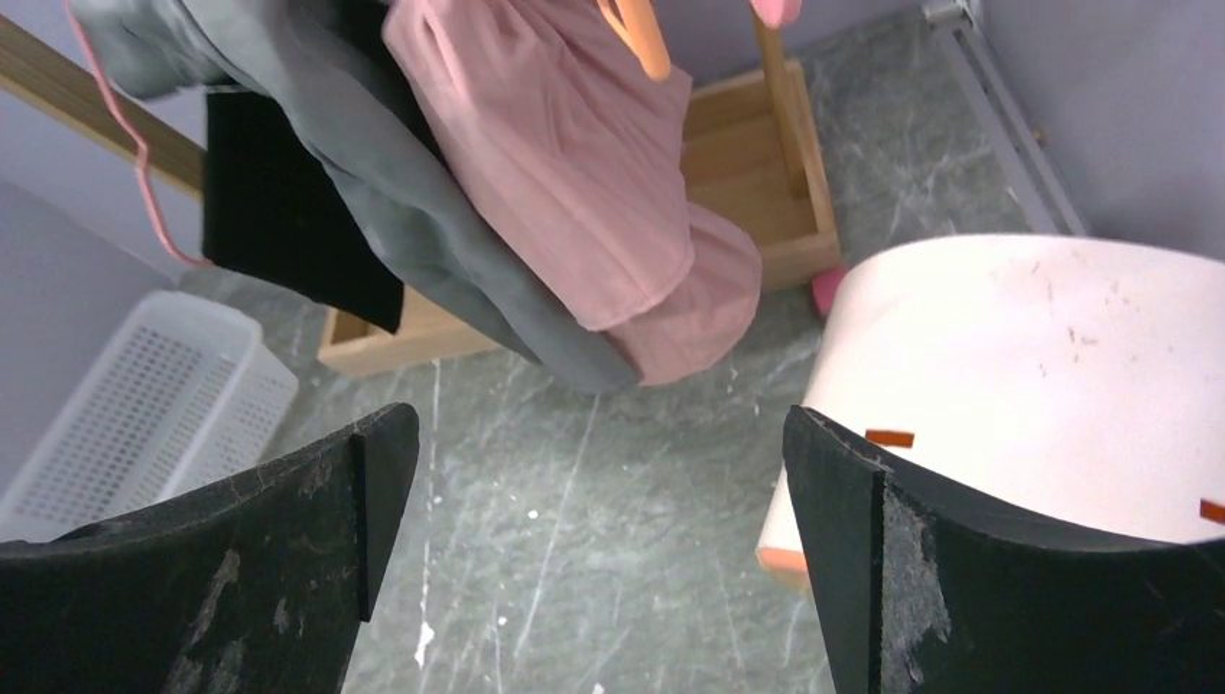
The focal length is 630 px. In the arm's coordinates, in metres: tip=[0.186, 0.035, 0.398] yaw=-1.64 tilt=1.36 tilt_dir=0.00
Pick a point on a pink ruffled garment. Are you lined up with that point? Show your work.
Pink ruffled garment: pixel (555, 123)
Going straight down, the gripper lands at: (795, 593)
Error right in the image ≈ -0.046 m
Error up in the image ≈ 0.168 m
Image right, in the arm's axes = (cos(yaw), sin(yaw)) = (cos(-1.64), sin(-1.64)) = (-0.069, -0.998)
Image up, in the arm's axes = (-sin(yaw), cos(yaw)) = (0.998, -0.069)
Move = error right · image right + error up · image up = -0.046 · (-0.069, -0.998) + 0.168 · (0.998, -0.069) = (0.171, 0.034) m
New position = tip + move = (0.186, 0.035) + (0.171, 0.034) = (0.357, 0.069) m
Length of the move = √(0.171² + 0.034²) = 0.174 m
Lined up (within 0.02 m)? 0.174 ≥ 0.02, so no
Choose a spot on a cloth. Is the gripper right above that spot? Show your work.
Cloth: pixel (299, 49)
Going straight down, the gripper lands at: (795, 593)
Error right in the image ≈ -0.122 m
Error up in the image ≈ 0.163 m
Image right, in the arm's axes = (cos(yaw), sin(yaw)) = (cos(-1.64), sin(-1.64)) = (-0.069, -0.998)
Image up, in the arm's axes = (-sin(yaw), cos(yaw)) = (0.998, -0.069)
Move = error right · image right + error up · image up = -0.122 · (-0.069, -0.998) + 0.163 · (0.998, -0.069) = (0.171, 0.111) m
New position = tip + move = (0.186, 0.035) + (0.171, 0.111) = (0.357, 0.146) m
Length of the move = √(0.171² + 0.111²) = 0.204 m
Lined up (within 0.02 m)? 0.204 ≥ 0.02, so no
